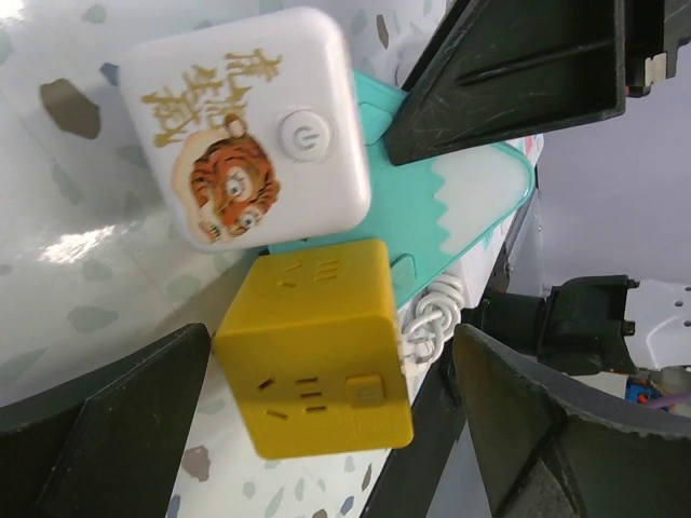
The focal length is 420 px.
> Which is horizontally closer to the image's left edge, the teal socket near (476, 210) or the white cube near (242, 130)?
the white cube
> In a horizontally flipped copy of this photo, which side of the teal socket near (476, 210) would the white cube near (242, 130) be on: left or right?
right
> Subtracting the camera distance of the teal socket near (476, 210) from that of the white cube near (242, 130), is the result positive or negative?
negative
